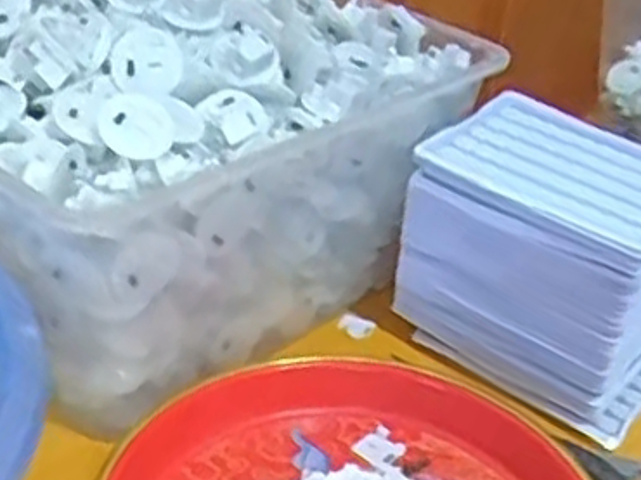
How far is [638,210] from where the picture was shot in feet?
1.614

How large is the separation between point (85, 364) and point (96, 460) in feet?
0.179

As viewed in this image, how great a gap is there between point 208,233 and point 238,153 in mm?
40

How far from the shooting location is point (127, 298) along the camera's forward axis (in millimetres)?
432

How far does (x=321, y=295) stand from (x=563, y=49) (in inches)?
37.51

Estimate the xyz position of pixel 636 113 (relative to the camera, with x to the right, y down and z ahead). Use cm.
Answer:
(23.5, -9.3, 75.4)

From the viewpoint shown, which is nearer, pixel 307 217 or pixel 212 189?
pixel 212 189

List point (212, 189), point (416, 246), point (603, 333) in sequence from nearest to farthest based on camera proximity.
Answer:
point (212, 189), point (603, 333), point (416, 246)

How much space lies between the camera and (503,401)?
0.545 metres

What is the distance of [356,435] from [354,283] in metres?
0.110

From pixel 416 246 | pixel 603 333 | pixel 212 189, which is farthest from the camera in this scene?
pixel 416 246

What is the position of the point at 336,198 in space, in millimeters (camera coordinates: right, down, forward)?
(8, -21, 517)

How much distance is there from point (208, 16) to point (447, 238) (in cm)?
16.4

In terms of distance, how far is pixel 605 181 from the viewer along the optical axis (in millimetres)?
508

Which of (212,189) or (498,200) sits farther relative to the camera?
(498,200)

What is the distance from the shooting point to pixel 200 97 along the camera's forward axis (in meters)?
0.475

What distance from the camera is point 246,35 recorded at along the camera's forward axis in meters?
0.497

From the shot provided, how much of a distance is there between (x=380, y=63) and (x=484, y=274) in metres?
0.123

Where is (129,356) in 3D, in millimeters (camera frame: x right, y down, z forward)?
(-89, 54, 464)

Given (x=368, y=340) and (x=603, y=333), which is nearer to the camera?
(x=603, y=333)

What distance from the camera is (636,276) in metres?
0.465

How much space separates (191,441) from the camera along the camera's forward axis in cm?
47.7

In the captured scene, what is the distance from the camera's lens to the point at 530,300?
0.503m
